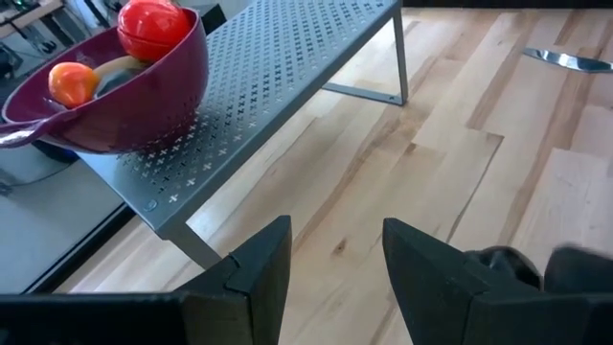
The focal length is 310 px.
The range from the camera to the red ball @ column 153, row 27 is 23.1cm.
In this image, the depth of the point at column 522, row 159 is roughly 30.6cm.
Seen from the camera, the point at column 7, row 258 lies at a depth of 189.5cm.
